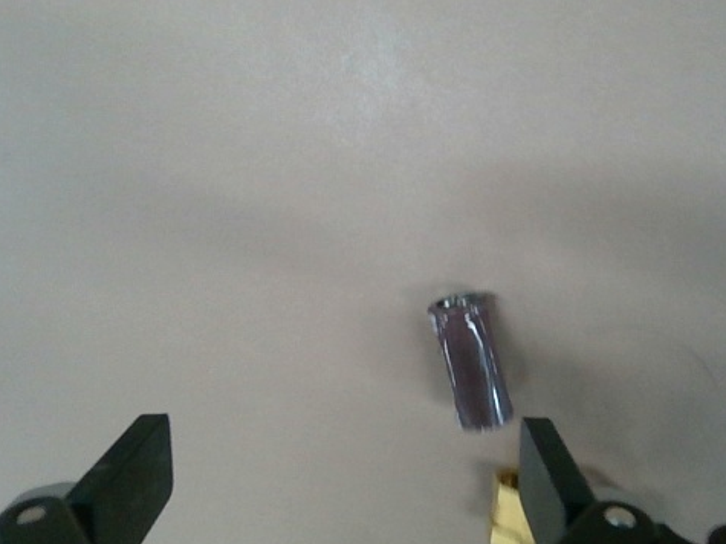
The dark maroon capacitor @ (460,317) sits 123 mm from the gripper's fingertips.
